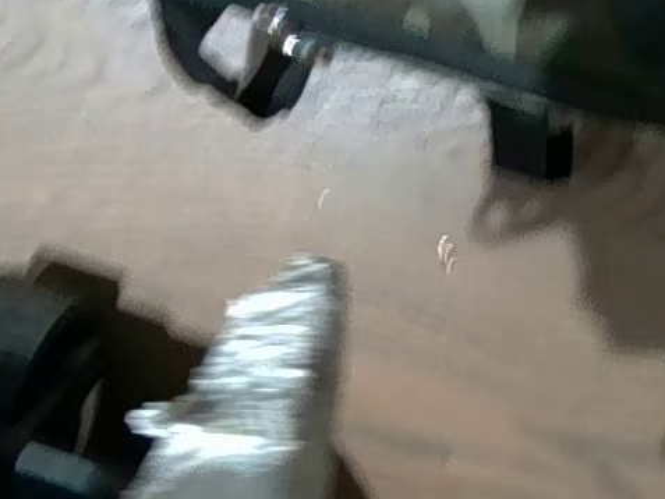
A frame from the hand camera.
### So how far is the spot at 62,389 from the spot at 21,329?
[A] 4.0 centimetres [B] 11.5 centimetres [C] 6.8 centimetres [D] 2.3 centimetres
[A] 4.0 centimetres

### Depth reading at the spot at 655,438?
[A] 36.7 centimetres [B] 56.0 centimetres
[B] 56.0 centimetres

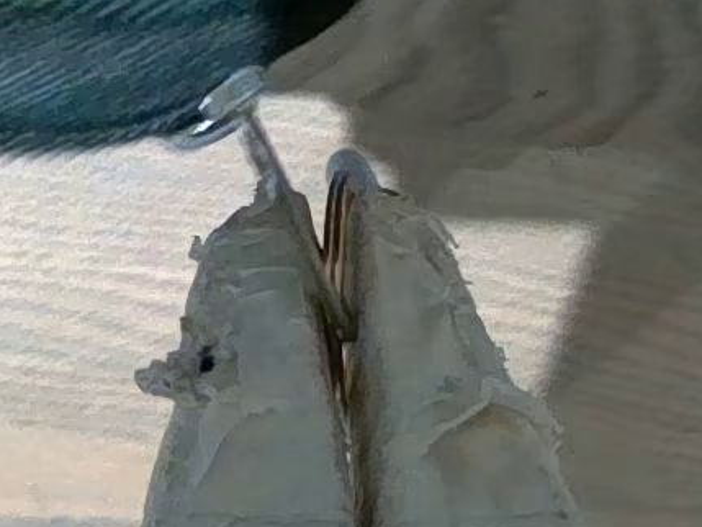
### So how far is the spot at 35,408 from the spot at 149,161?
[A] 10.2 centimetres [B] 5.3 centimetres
[A] 10.2 centimetres

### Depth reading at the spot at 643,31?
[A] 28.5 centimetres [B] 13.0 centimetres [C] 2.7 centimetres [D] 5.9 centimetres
[A] 28.5 centimetres

